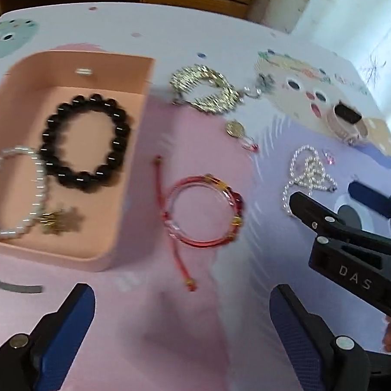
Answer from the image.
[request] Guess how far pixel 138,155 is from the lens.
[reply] ~21.8 cm
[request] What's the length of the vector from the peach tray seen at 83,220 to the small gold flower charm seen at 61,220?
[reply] ~1.7 cm
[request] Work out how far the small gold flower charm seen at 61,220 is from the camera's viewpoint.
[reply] ~17.8 cm
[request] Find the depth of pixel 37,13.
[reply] ~29.0 cm
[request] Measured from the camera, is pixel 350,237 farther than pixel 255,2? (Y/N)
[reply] N
